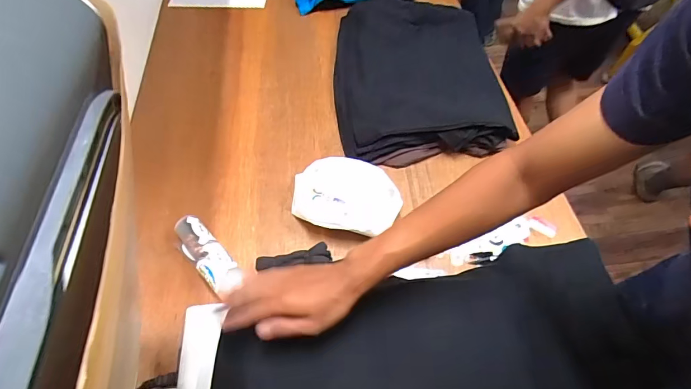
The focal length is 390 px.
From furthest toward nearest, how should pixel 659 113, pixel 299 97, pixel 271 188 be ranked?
pixel 299 97, pixel 271 188, pixel 659 113

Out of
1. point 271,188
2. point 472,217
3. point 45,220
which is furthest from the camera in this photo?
point 271,188

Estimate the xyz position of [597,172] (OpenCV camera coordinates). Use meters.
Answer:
(0.251, -0.021, 0.385)

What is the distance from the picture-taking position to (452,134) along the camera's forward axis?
799 mm

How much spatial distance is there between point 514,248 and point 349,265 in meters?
0.312

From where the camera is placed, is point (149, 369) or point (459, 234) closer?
point (459, 234)

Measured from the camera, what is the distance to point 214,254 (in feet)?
2.154

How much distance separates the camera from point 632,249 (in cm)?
160.6

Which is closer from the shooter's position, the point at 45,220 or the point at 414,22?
the point at 45,220

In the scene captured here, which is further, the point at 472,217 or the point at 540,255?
the point at 540,255

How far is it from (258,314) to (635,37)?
2.451m

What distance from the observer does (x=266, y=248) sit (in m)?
0.705

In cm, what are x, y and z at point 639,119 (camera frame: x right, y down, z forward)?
(22.8, -5.8, 30.0)

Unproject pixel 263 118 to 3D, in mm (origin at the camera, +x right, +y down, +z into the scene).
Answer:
(-189, -174, 890)

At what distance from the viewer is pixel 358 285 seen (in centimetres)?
47.7

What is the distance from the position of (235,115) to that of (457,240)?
62.2 cm

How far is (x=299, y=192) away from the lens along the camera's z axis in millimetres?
751

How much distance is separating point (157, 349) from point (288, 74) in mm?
680

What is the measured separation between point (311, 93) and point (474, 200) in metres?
0.614

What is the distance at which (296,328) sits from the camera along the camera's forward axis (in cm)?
46.8

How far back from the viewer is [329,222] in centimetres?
71.8

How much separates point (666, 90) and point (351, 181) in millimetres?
531

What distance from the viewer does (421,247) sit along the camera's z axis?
0.466 meters
